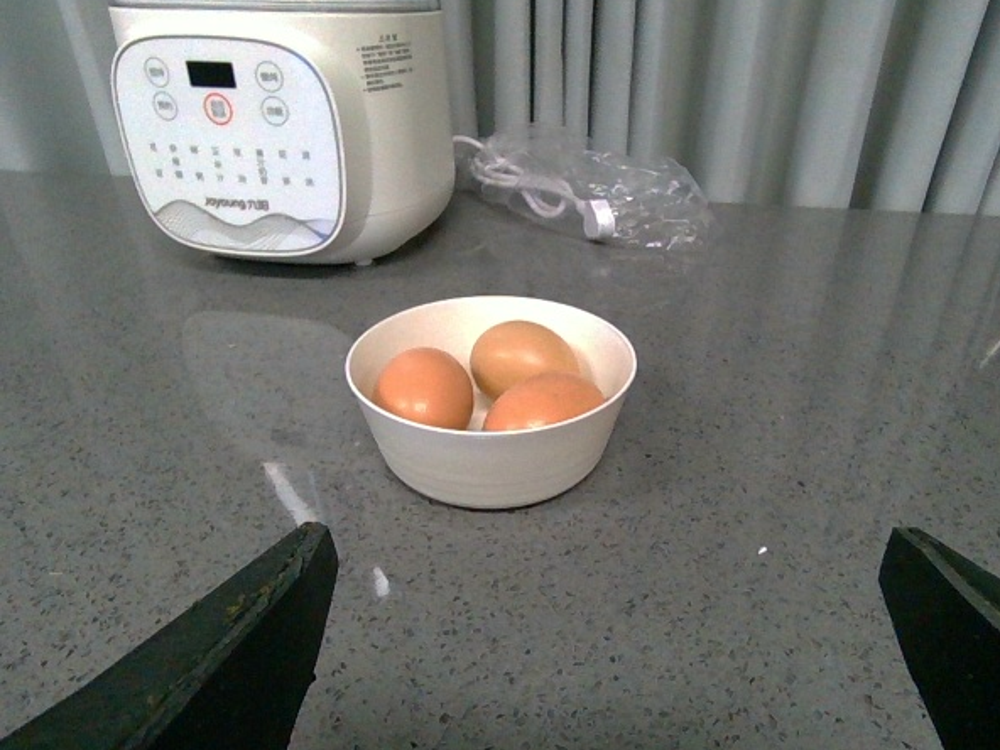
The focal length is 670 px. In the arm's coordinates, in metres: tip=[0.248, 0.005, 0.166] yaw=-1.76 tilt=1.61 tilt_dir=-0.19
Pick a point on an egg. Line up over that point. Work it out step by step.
Egg: at (424, 387)
Where the gripper would land: below the picture
Offset right in the picture ≈ -0.058 m
Offset up in the picture ≈ 0.166 m
Picture right, in the arm's axes = (cos(yaw), sin(yaw)) = (cos(-1.76), sin(-1.76)) = (-0.188, -0.982)
Picture up, in the arm's axes = (-sin(yaw), cos(yaw)) = (0.982, -0.188)
Move = offset right × picture right + offset up × picture up = -0.058 × (-0.188, -0.982) + 0.166 × (0.982, -0.188) = (0.174, 0.026) m
Target = tip + move = (0.248, 0.005) + (0.174, 0.026) = (0.422, 0.031) m
Length of the move = √(0.174² + 0.026²) = 0.176 m
Lined up already (within 0.02 m)? 0.176 ≥ 0.02, so no
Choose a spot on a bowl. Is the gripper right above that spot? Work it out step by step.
Bowl: at (489, 438)
Where the gripper would land: below the picture
Offset right in the picture ≈ -0.028 m
Offset up in the picture ≈ 0.121 m
Picture right, in the arm's axes = (cos(yaw), sin(yaw)) = (cos(-1.76), sin(-1.76)) = (-0.188, -0.982)
Picture up, in the arm's axes = (-sin(yaw), cos(yaw)) = (0.982, -0.188)
Move = offset right × picture right + offset up × picture up = -0.028 × (-0.188, -0.982) + 0.121 × (0.982, -0.188) = (0.124, 0.005) m
Target = tip + move = (0.248, 0.005) + (0.124, 0.005) = (0.372, 0.010) m
Length of the move = √(0.124² + 0.005²) = 0.124 m
Lined up (within 0.02 m)? 0.124 ≥ 0.02, so no
